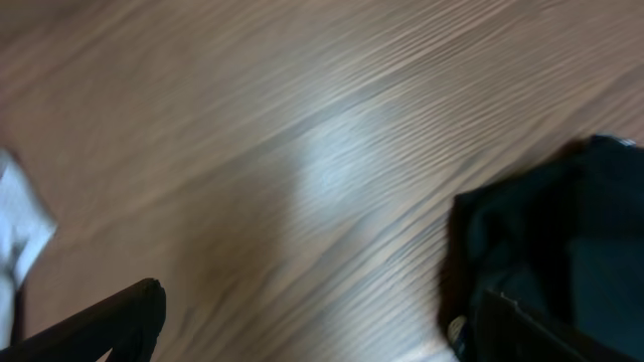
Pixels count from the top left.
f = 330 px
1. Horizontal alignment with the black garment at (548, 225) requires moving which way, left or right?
I'm going with right.
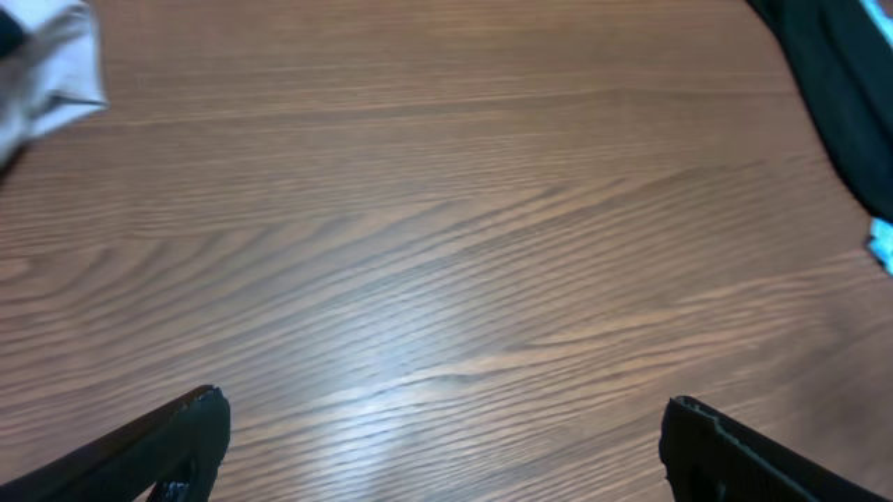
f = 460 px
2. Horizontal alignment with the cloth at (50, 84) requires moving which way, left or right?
I'm going with left.
